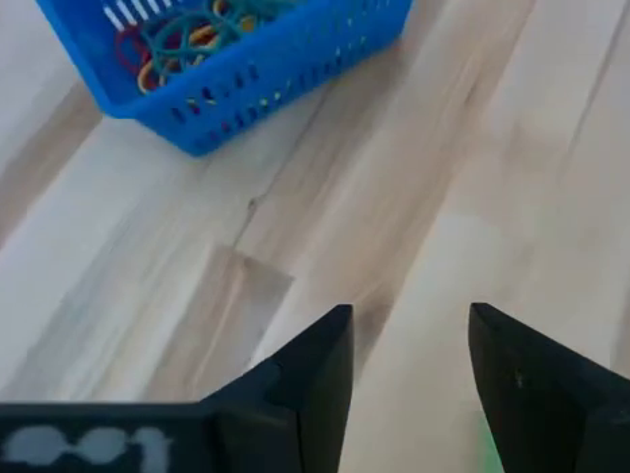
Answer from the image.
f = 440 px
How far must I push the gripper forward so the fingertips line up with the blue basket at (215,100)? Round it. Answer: 9 centimeters
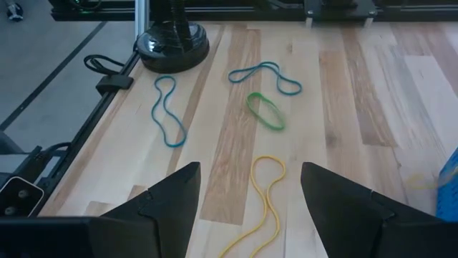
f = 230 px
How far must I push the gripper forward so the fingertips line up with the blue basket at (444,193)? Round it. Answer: 9 centimeters
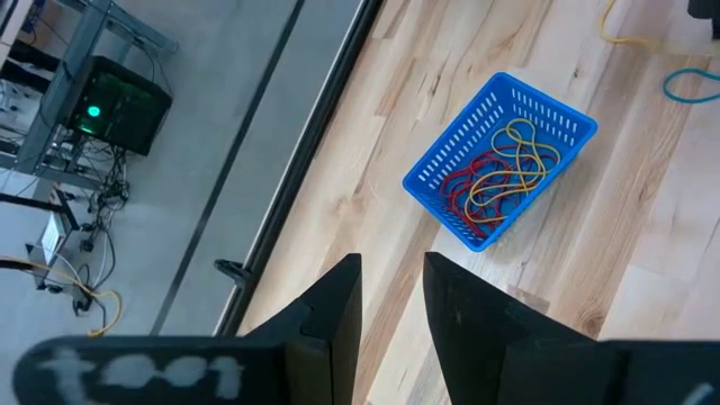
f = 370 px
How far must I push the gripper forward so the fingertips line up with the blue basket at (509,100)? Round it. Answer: 31 centimeters
